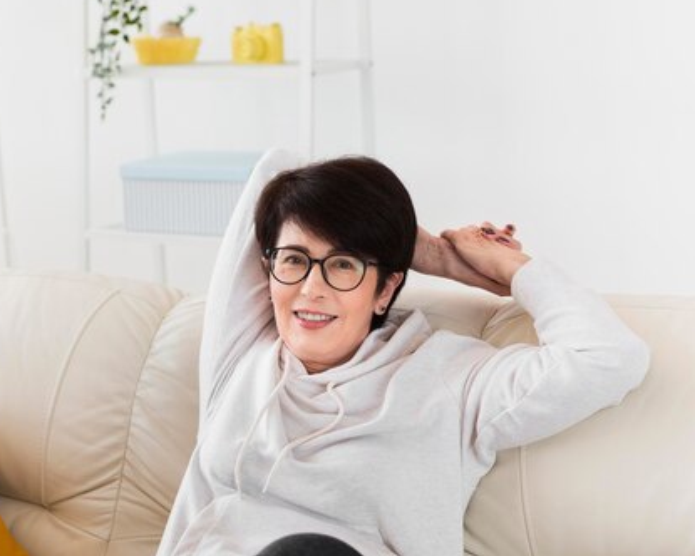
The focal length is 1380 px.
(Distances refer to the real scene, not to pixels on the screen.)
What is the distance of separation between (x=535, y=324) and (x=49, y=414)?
30.3 inches

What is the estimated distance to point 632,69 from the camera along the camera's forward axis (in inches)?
122

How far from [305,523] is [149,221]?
1574mm

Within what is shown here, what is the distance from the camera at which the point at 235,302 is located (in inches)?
76.5

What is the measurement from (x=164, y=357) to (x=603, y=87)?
146 cm

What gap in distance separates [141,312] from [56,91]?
1.72 metres

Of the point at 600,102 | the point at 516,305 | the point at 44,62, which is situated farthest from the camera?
the point at 44,62

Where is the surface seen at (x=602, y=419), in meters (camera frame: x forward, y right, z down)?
(1.76, 0.32, 0.18)

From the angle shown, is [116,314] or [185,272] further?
[185,272]

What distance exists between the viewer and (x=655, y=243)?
3138 mm

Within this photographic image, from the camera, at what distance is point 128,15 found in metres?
3.20

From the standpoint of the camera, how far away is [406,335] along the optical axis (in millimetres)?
1862

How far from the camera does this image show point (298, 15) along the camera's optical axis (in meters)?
3.37

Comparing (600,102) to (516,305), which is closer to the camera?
(516,305)

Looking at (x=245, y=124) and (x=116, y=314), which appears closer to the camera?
(x=116, y=314)

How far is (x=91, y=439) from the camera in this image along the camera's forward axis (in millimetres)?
2068

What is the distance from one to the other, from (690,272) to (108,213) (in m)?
1.56

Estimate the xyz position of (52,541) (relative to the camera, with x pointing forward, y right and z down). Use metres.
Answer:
(2.07, -0.45, 0.40)

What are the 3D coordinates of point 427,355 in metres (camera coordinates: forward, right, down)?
(1.81, 0.11, 0.10)

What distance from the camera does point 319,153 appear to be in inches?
135

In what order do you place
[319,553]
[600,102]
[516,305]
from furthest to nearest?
[600,102]
[516,305]
[319,553]

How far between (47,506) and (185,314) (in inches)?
14.4

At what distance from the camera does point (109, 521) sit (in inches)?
80.9
